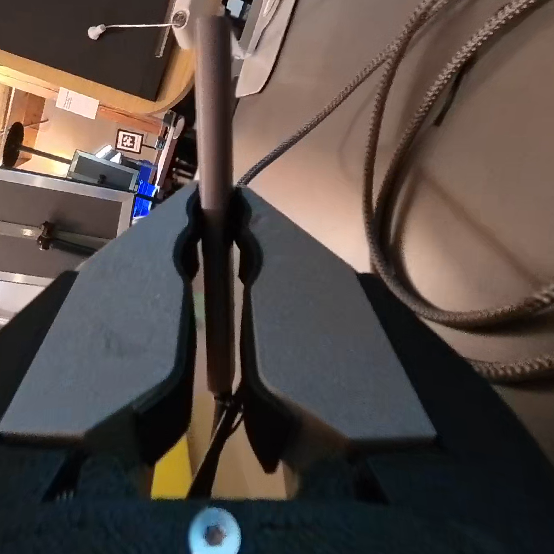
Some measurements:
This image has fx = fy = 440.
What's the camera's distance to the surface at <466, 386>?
7.8 centimetres.
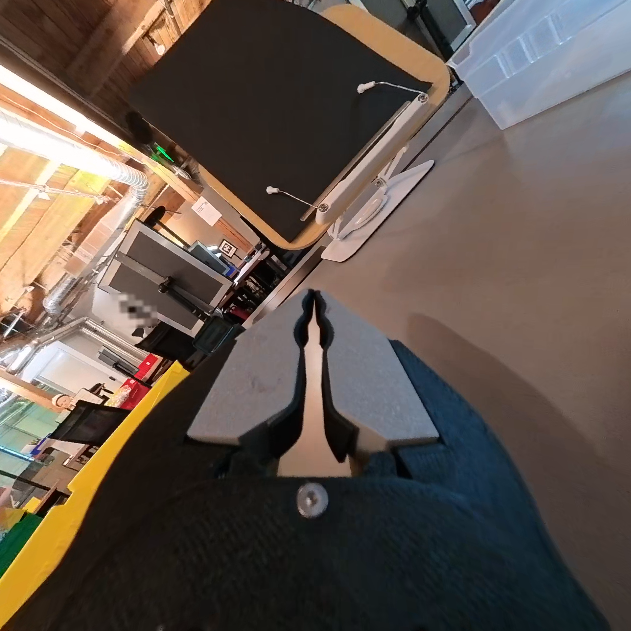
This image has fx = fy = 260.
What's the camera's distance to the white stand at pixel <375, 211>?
47.0 centimetres.
